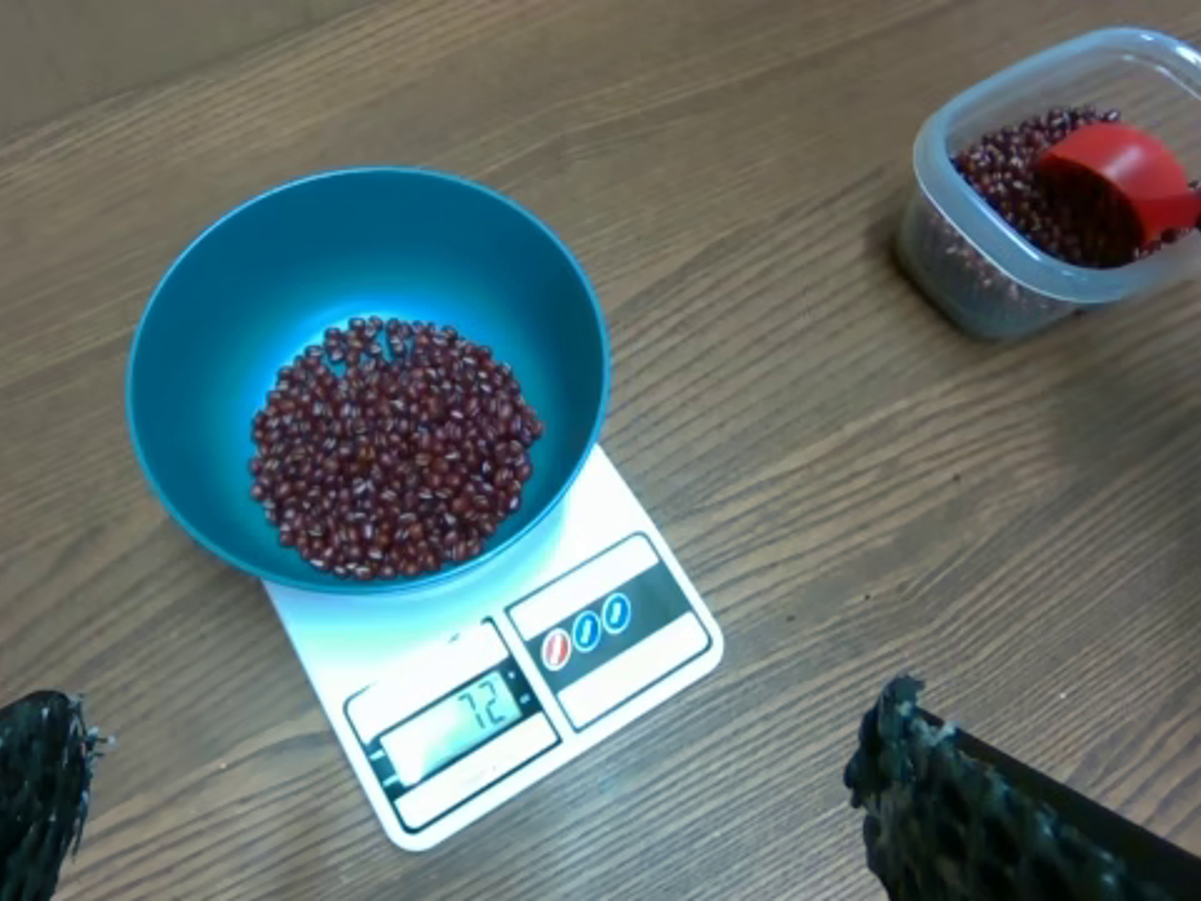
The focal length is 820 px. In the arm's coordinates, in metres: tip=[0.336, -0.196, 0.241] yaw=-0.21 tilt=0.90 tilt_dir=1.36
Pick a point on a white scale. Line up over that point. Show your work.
White scale: pixel (484, 674)
Going straight down, the gripper lands at: (474, 809)
Error right in the picture ≈ 0.003 m
Error up in the picture ≈ 0.049 m
Picture right, in the arm's axes = (cos(yaw), sin(yaw)) = (cos(-0.21), sin(-0.21)) = (0.978, -0.208)
Picture up, in the arm's axes = (-sin(yaw), cos(yaw)) = (0.208, 0.978)
Move = error right × picture right + error up × picture up = 0.003 × (0.978, -0.208) + 0.049 × (0.208, 0.978) = (0.013, 0.047) m
Goal = tip + move = (0.336, -0.196) + (0.013, 0.047) = (0.349, -0.149) m
Length of the move = √(0.013² + 0.047²) = 0.049 m
Already lined up (within 0.02 m)? 0.049 ≥ 0.02, so no
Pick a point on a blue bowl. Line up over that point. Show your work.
Blue bowl: pixel (366, 241)
Going straight down, the gripper lands at: (474, 809)
Error right in the picture ≈ -0.049 m
Error up in the picture ≈ 0.214 m
Picture right, in the arm's axes = (cos(yaw), sin(yaw)) = (cos(-0.21), sin(-0.21)) = (0.978, -0.208)
Picture up, in the arm's axes = (-sin(yaw), cos(yaw)) = (0.208, 0.978)
Move = error right × picture right + error up × picture up = -0.049 × (0.978, -0.208) + 0.214 × (0.208, 0.978) = (-0.003, 0.219) m
Goal = tip + move = (0.336, -0.196) + (-0.003, 0.219) = (0.333, 0.023) m
Length of the move = √((-0.003)² + 0.219²) = 0.219 m
Already lined up (within 0.02 m)? 0.219 ≥ 0.02, so no
